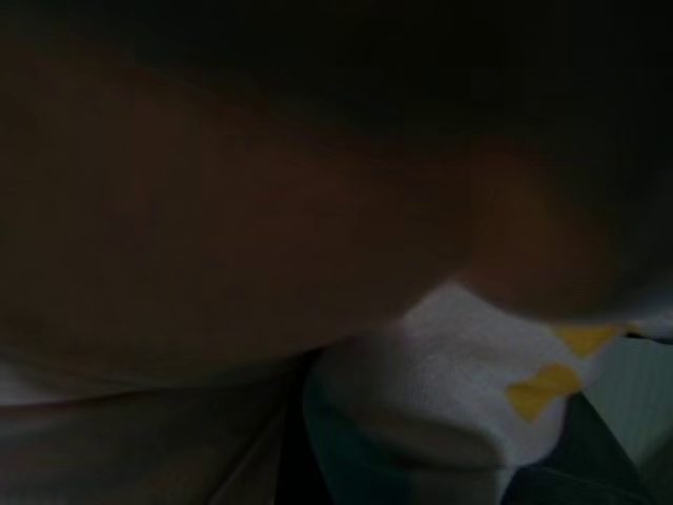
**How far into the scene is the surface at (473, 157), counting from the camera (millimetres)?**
About 66 millimetres from the camera.

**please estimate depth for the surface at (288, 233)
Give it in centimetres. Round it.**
Its depth is about 7 centimetres.

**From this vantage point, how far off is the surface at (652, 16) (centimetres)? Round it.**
I'd estimate 7 centimetres.

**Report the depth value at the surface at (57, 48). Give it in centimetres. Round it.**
Somewhere near 6 centimetres.

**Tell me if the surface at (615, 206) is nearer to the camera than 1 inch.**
no

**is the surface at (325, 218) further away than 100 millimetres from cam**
no

